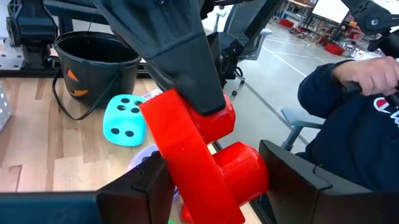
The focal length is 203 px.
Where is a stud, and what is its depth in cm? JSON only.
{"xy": [249, 174], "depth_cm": 8.4}
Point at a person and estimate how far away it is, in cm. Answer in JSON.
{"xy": [349, 118], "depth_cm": 53.7}
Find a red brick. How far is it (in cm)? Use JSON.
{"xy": [187, 156], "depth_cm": 8.2}
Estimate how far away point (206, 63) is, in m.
0.088
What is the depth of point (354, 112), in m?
0.529
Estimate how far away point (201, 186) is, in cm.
8.0
